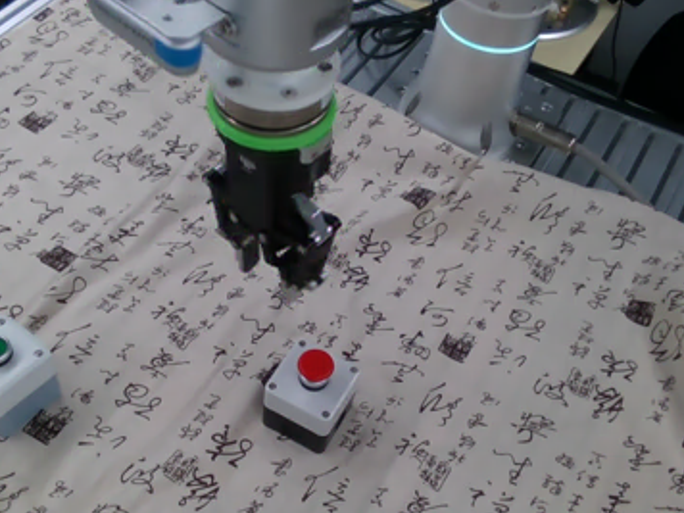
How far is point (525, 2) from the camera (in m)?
0.970
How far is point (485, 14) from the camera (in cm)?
98.5
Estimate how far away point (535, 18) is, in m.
0.997
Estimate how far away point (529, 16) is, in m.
0.989
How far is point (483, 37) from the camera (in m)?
1.008
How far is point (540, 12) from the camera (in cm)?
99.7
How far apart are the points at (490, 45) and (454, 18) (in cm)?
5.3
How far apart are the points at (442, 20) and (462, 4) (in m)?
0.048
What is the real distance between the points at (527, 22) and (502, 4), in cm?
4.3
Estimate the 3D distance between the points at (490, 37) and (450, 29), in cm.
5.2
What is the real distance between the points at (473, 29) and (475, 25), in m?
0.006
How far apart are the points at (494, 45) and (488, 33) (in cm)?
1.7
